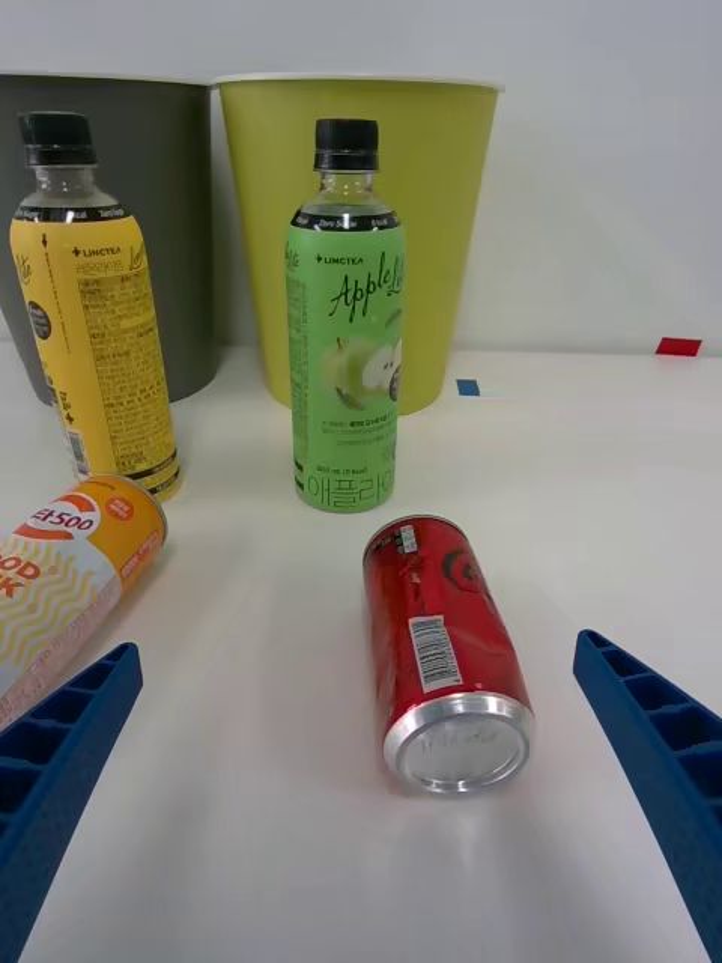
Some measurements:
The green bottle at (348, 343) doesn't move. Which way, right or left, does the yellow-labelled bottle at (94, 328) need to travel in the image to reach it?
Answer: Right.
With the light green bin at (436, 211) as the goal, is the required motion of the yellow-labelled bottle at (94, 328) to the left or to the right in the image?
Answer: Right.
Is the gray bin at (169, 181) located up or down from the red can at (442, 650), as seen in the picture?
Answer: Up.
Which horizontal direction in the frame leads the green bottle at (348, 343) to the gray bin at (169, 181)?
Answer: Left.
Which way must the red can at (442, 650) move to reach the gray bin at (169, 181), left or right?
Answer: Left.
